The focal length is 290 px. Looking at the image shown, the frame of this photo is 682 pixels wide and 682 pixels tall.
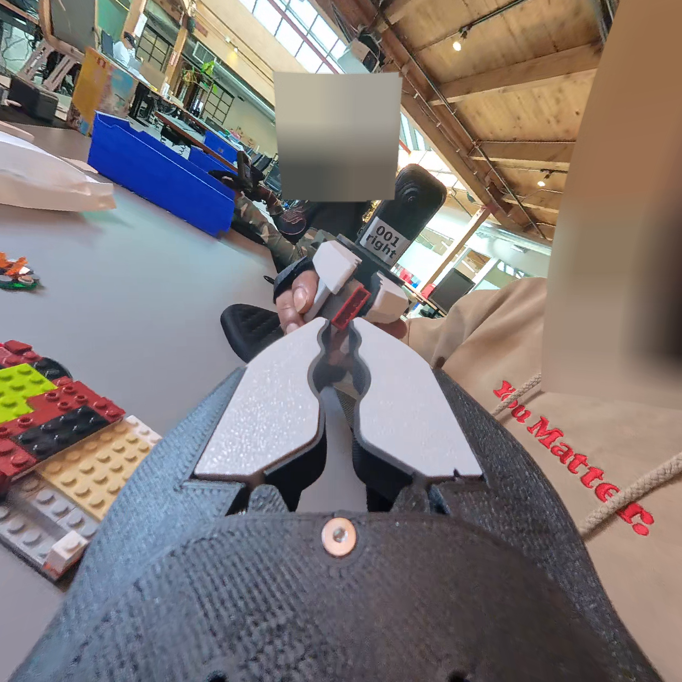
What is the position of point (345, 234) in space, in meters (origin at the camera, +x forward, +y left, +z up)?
(0.977, -0.014, 0.364)

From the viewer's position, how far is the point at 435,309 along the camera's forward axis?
358.6 centimetres

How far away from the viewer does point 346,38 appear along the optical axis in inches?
148.86

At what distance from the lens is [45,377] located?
0.156 m

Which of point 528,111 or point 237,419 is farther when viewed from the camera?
point 528,111

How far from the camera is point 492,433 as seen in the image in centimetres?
7.4

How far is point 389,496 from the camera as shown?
7.3 centimetres

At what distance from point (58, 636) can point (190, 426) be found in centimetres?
3.9

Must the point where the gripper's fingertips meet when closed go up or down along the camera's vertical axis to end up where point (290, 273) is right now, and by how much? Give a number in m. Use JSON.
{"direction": "up", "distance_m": 0.042}

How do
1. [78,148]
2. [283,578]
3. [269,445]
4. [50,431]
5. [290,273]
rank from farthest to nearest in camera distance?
[78,148] > [290,273] > [50,431] > [269,445] > [283,578]

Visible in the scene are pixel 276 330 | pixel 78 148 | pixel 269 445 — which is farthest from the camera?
pixel 78 148

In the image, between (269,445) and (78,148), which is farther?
(78,148)

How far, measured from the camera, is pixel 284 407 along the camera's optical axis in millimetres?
80

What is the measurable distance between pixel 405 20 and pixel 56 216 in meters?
5.320

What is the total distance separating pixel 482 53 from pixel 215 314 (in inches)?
196.23

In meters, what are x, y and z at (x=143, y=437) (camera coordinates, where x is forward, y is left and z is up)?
(0.165, 0.114, -0.056)

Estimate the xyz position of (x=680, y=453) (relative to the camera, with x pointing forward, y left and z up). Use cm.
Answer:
(15.6, -18.5, -6.1)

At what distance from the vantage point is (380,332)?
11.5 centimetres

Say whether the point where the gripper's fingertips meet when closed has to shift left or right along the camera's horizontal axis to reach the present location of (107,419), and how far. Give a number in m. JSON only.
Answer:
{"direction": "left", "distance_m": 0.126}

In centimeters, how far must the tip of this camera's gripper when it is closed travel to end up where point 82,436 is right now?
13.9

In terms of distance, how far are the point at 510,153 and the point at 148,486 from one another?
5935 millimetres

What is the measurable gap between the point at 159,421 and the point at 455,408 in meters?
0.203

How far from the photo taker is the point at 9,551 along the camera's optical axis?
0.117 m

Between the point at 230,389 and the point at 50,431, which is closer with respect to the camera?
the point at 230,389

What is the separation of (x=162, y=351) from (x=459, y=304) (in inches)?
13.85

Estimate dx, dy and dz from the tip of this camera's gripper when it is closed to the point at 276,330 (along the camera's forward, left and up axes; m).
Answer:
(0.236, 0.085, 0.006)

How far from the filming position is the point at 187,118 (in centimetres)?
352.5
